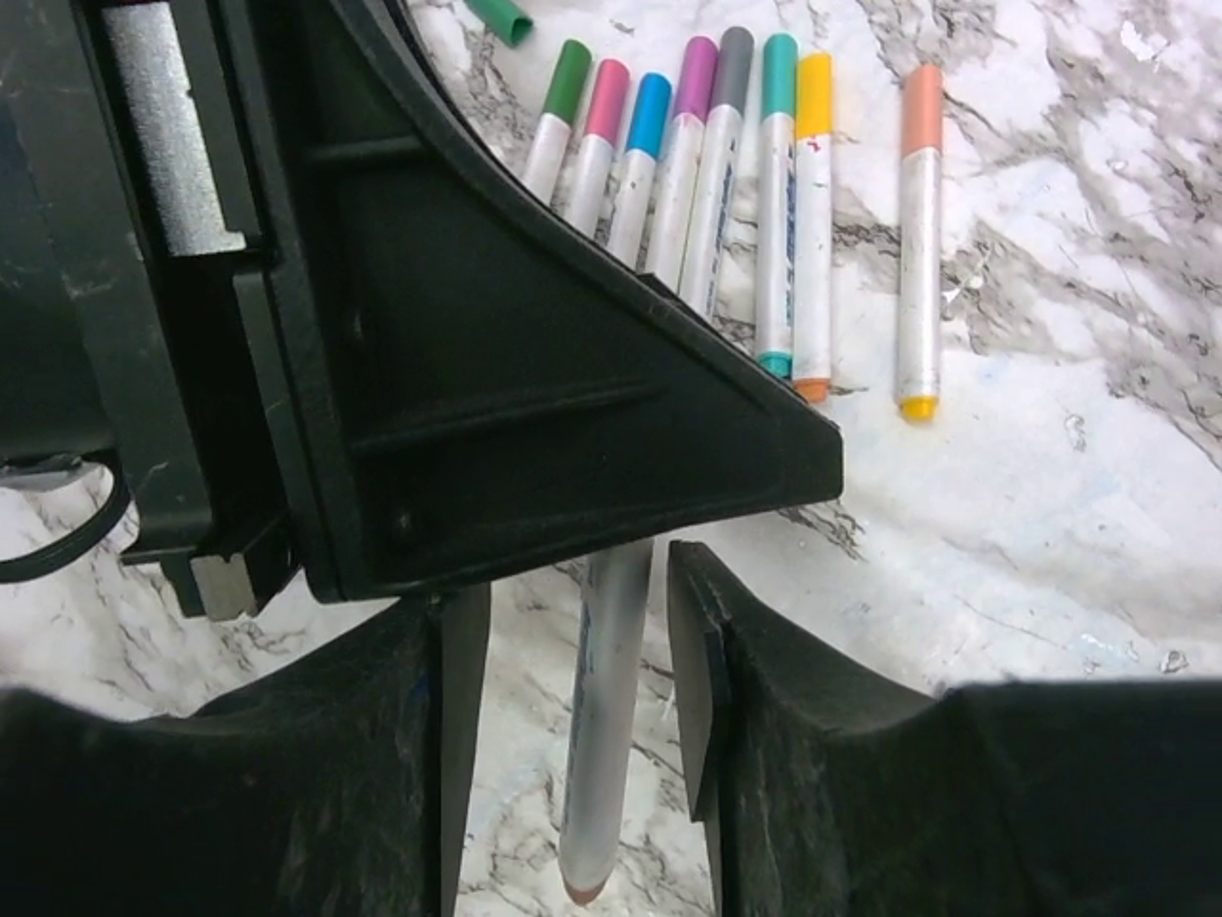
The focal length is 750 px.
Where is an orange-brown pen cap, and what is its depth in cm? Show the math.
Location: (923, 86)
Edge pixels: (922, 67), (922, 148)
Span in the image = 148 - 67 = 81 px
True span ~ 2.9 cm
Depth = focal length * true span / span in the image = 750 * 2.9 / 81 = 26.9 cm
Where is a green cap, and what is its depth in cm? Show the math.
Location: (569, 71)
Edge pixels: (557, 117), (580, 44)
Span in the image = sqrt((580 - 557)**2 + (117 - 44)**2) = 77 px
True span ~ 3.0 cm
Depth = focal length * true span / span in the image = 750 * 3.0 / 77 = 29.2 cm
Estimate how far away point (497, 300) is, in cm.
11.2
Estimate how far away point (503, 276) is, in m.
0.11
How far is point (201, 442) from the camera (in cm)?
9.5
